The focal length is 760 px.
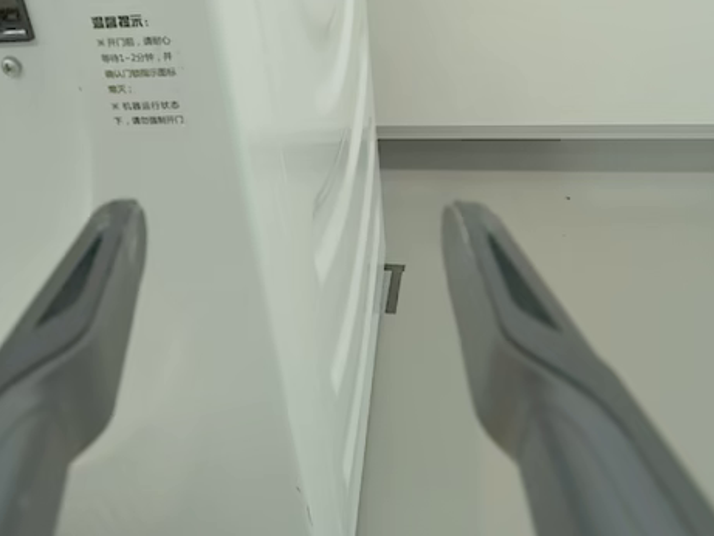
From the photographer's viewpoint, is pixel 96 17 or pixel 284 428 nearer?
pixel 96 17

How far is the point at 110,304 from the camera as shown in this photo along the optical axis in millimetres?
91

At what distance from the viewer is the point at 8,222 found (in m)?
0.340

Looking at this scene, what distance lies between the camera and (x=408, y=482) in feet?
2.138

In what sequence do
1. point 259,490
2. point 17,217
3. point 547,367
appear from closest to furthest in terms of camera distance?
point 547,367 < point 17,217 < point 259,490

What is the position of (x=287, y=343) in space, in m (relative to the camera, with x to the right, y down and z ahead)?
(-0.033, 0.034, 0.361)

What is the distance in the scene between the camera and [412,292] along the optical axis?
84.3 centimetres

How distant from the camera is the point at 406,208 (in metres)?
0.974

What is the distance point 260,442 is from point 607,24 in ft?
2.117

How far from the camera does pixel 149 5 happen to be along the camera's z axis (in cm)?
25.6

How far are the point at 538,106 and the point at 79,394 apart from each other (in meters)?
0.882

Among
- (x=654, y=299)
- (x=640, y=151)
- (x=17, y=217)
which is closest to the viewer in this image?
(x=17, y=217)

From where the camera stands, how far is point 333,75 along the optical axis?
0.491 m

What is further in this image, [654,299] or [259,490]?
[654,299]

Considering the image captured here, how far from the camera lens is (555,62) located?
87.0cm

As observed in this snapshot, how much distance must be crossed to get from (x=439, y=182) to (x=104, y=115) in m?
0.760

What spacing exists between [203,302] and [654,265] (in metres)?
0.642

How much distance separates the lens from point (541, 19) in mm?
838

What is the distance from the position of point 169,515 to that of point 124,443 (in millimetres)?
63

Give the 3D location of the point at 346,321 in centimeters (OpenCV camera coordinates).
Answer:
(-0.9, 3.6, 54.2)

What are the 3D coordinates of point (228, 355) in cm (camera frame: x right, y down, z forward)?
(-6.0, 4.0, 35.8)

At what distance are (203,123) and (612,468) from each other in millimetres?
231

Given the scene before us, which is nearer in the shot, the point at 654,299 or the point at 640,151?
the point at 654,299
